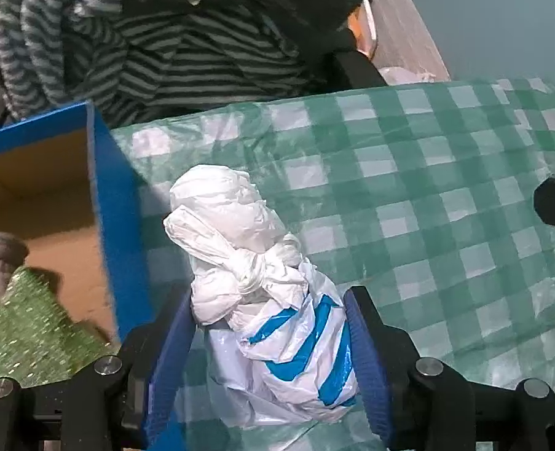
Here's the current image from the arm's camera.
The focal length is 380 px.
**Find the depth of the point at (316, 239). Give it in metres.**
approx. 0.319 metres

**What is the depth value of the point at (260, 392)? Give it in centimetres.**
approx. 10.8 centimetres

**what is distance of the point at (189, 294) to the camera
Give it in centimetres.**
approx. 11.1 centimetres

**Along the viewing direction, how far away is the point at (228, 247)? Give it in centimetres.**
approx. 10.7 centimetres

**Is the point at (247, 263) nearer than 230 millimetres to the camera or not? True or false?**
true

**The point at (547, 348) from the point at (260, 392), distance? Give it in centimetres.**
approx. 34.0 centimetres

